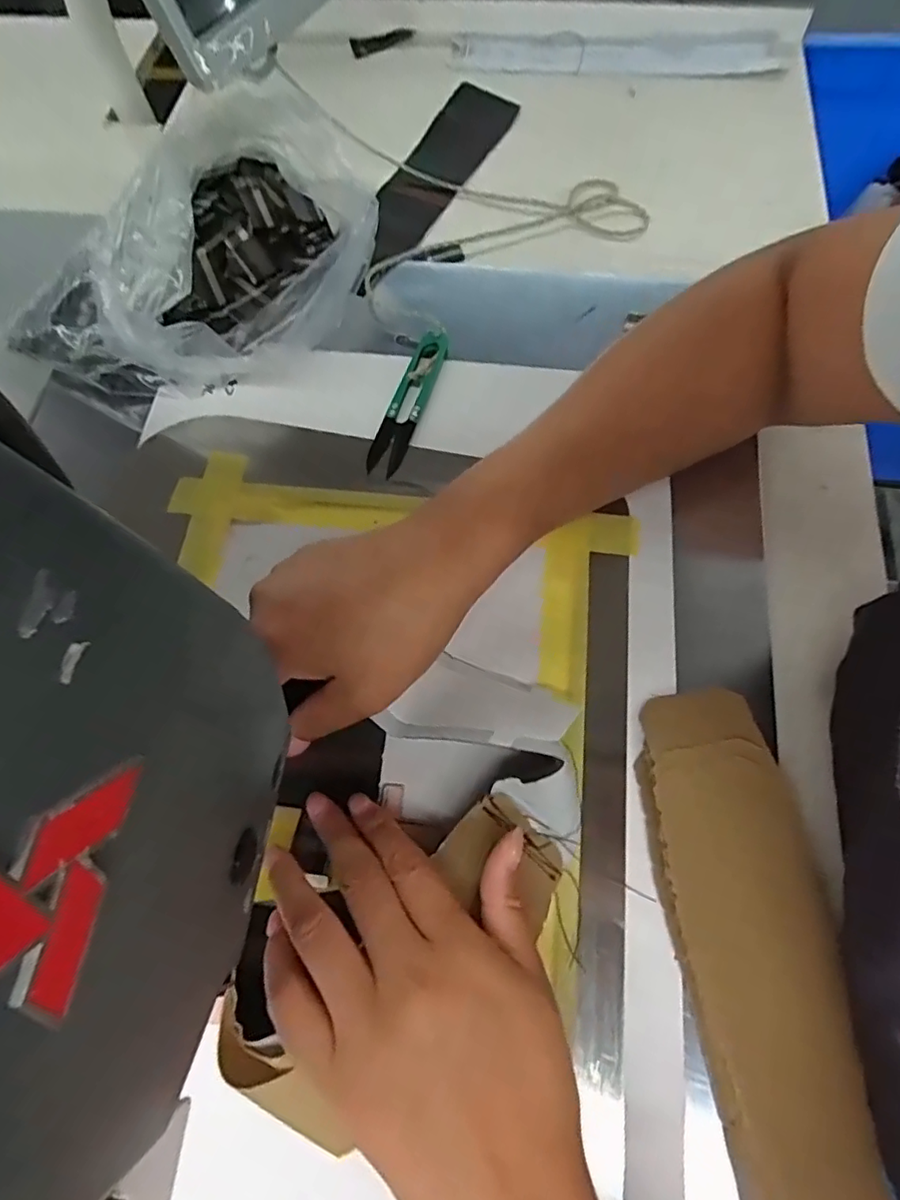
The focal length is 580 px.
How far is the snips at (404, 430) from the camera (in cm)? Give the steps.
Edge pixels: (433, 332), (370, 473)
Actual size ≈ 9.6 cm
Size in the image = sqrt((433 - 370)^2 + (473 - 332)^2) = 154 px
Distance = focal length * actual size / size in the image = 580 * 9.6 / 154 = 36.2 cm
